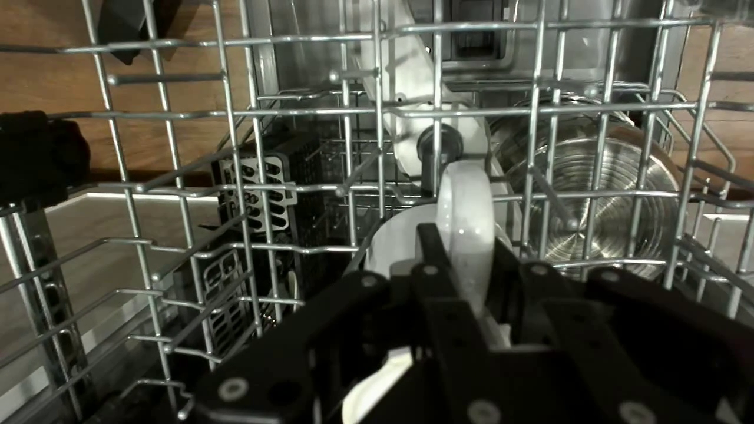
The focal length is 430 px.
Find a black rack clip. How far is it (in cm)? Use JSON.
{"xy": [45, 155], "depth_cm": 26.5}
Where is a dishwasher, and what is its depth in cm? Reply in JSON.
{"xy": [137, 227], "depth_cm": 31.0}
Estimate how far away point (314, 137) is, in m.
0.588
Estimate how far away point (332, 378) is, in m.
0.106
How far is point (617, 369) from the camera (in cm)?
8.0
